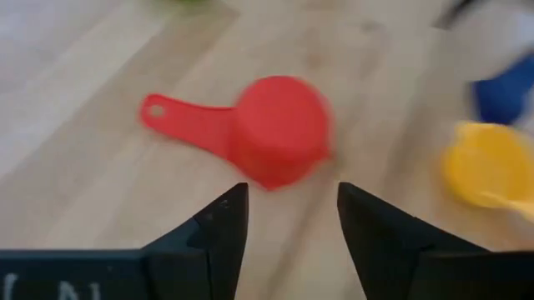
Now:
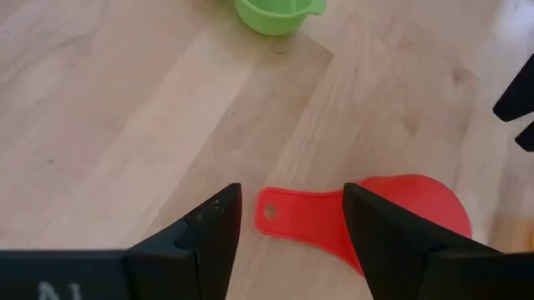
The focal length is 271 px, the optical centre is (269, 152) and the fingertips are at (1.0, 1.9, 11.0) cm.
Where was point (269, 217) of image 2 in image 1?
[156, 116]
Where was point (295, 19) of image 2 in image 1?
out of view
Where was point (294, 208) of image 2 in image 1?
[184, 115]
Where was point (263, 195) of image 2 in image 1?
[149, 98]
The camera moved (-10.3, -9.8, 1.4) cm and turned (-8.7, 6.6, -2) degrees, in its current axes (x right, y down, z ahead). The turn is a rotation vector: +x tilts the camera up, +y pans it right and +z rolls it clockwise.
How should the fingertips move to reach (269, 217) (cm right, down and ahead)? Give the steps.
In image 1: (156, 116)
Lens distortion: small
Corrected for the turn = (156, 116) rotated by (8.7, -6.6, 2) degrees = (115, 64)
Parallax in x = 115 - 269 = -154 px
Pixels from centre = 115 - 269 = -154 px
Depth = (focal length × move right - pixels from centre × move ahead) / parallax = (271 × (-10.3) - (-154) × 1.4) / (-154) = (-2791.3 - (-215.6)) / (-154) = -2575.7 / (-154) = 16.7 cm
Right of the camera = (x - centre x) × depth / focal length = (269 - 269) × 16.7 / 271 = 0.0 cm
Down from the camera = (y - centre y) × depth / focal length = (217 - 152) × 16.7 / 271 = 4.0 cm
From the fingertips = (right, down, depth) - fingertips = (0.0, 4.0, 16.7) - (1.0, 1.9, 11.0) = (-1.0, 2.1, 5.7) cm
If I closed now, would that point be between the fingertips? no
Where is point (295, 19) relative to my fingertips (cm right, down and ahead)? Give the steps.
In image 1: out of view, so can't triangulate
Estimated depth ≈ 18.9 cm
Right of the camera = (x - centre x) × depth / focal length = (295 - 269) × 18.9 / 271 = 1.8 cm
Down from the camera = (y - centre y) × depth / focal length = (19 - 152) × 18.9 / 271 = -9.3 cm
From the fingertips = (right, down, depth) - fingertips = (1.8, -9.3, 18.9) - (1.0, 1.9, 11.0) = (0.8, -11.2, 7.9) cm
If I closed now, would that point be between the fingertips? no
